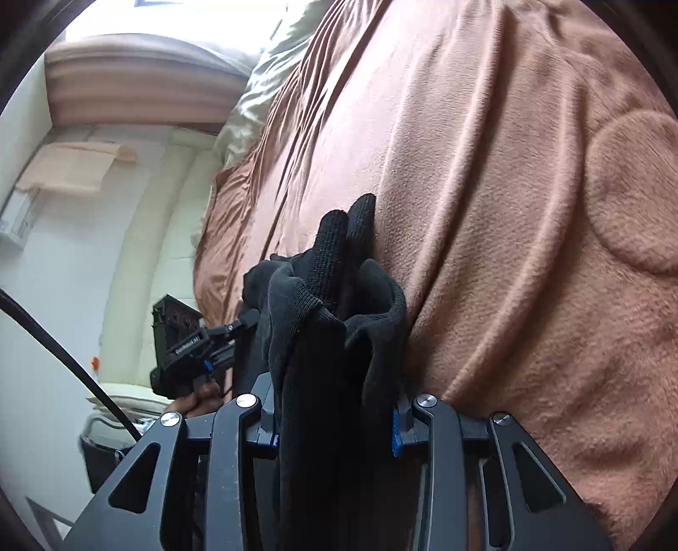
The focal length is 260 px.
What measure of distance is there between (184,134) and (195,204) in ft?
1.870

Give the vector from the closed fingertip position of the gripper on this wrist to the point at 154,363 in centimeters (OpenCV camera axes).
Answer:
(-80.0, 28.9, 81.0)

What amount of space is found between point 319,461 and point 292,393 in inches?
1.08

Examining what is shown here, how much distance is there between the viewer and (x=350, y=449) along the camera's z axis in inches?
3.34

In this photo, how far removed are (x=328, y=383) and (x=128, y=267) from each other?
1406 mm

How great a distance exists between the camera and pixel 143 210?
115.4 cm

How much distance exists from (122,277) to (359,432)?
55.32 inches

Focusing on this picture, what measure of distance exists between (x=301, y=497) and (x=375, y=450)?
0.032 meters

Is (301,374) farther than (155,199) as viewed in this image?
No

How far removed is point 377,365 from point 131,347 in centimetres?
127.1

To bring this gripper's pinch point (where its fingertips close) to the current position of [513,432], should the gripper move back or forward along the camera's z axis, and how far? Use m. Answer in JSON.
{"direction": "back", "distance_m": 0.069}

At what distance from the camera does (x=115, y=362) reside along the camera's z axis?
862mm

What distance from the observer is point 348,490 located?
0.083 m

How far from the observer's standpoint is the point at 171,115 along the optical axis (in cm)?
113.8

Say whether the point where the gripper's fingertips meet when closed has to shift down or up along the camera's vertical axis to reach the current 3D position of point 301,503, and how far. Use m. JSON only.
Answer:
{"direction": "down", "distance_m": 0.041}

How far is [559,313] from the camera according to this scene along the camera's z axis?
0.207 feet

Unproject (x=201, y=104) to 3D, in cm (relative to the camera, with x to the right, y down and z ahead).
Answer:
(-77.5, -106.3, 111.6)

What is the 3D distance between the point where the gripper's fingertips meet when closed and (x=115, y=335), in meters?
1.288

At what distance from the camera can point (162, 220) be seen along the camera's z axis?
1.175 metres

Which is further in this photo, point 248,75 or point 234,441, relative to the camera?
point 248,75

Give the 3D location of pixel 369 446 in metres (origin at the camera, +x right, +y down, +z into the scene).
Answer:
(0.012, 0.056, 0.084)

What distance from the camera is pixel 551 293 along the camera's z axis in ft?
0.217

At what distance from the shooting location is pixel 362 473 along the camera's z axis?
8.4 cm

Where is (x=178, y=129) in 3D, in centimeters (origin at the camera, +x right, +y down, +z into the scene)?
(-101.1, -102.4, 125.6)

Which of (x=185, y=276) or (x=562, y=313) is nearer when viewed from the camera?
(x=562, y=313)
